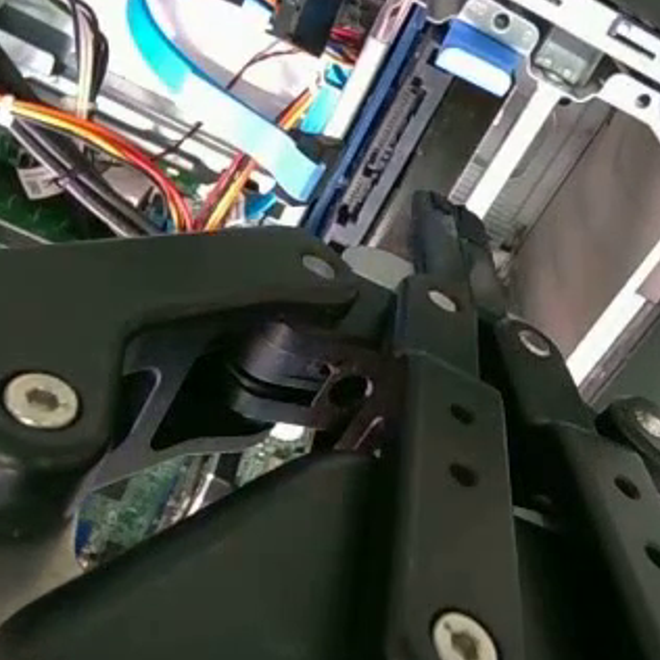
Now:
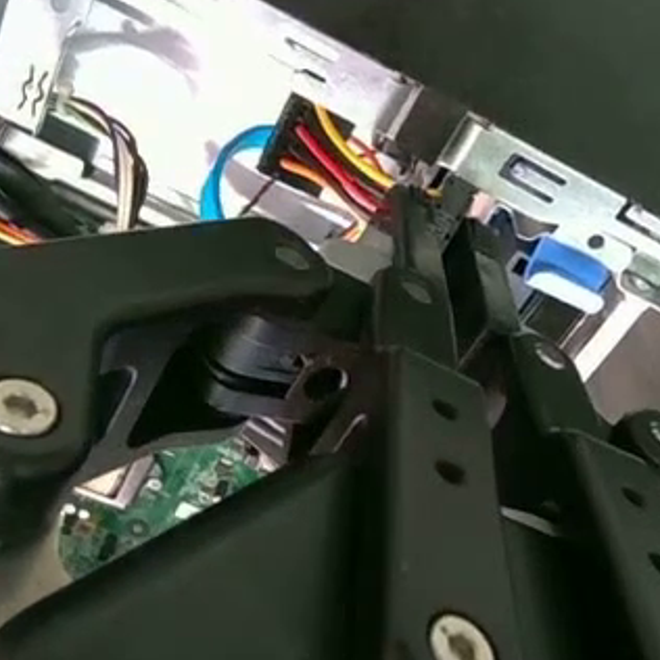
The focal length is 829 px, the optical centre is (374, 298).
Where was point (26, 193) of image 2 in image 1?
out of view
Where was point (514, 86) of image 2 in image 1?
out of view
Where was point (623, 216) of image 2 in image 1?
out of view
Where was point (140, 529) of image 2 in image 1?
hidden
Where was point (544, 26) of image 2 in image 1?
out of view
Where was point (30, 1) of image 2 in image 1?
out of view
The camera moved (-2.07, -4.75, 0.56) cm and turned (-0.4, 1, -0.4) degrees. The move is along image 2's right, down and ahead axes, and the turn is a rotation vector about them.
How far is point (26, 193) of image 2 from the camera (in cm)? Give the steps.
Match in image 1: out of view, so can't triangulate
Depth ≈ 24.3 cm
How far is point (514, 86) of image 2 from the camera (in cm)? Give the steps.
Match in image 1: out of view, so can't triangulate
Depth ≈ 13.8 cm
